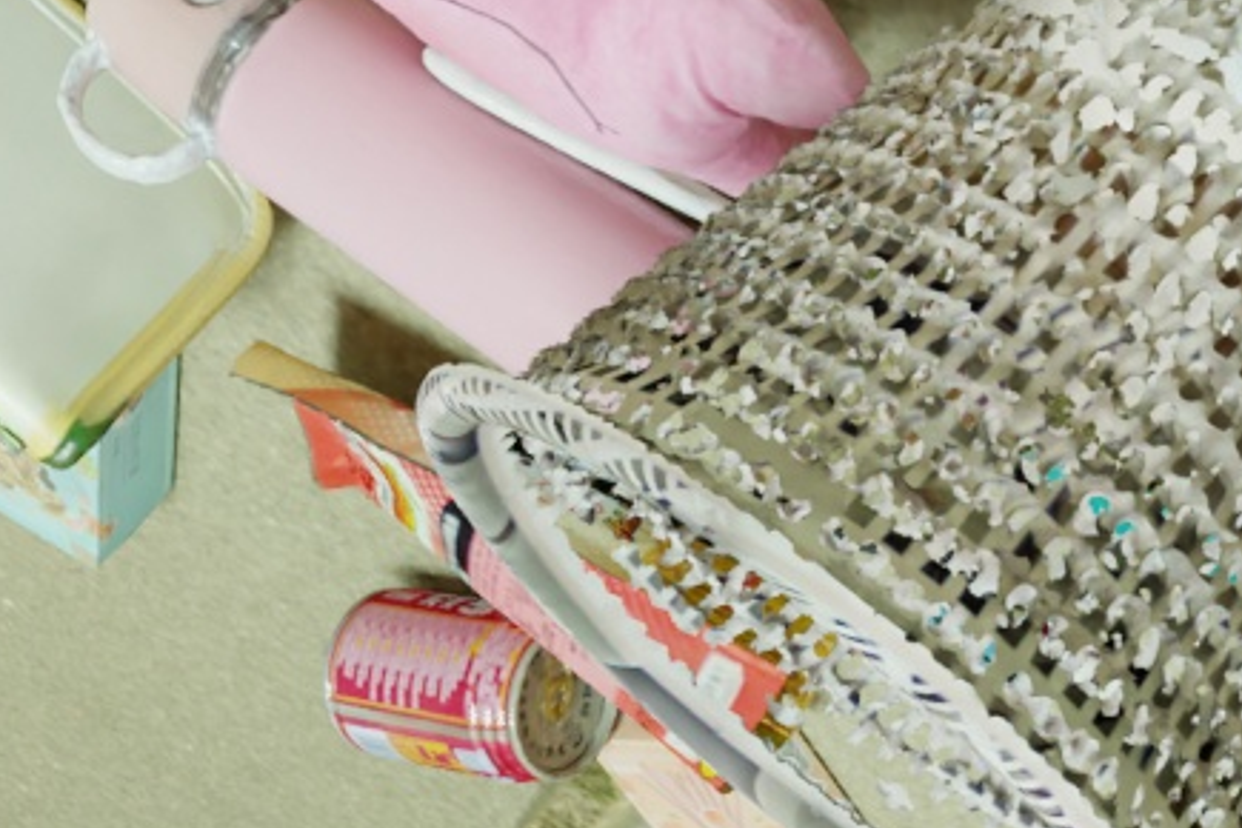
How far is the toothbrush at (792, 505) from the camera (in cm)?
86.9
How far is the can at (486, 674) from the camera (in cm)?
98.5
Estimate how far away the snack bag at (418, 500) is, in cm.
89.8
